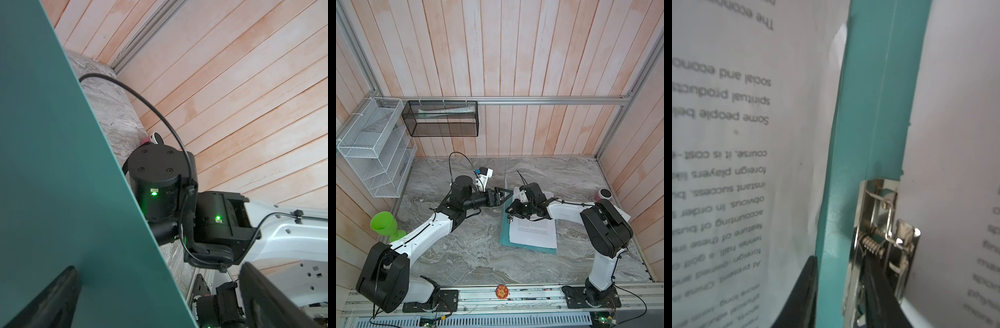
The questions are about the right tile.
claw tip to the silver clip at (887,227) distance (cm) ... 3.4
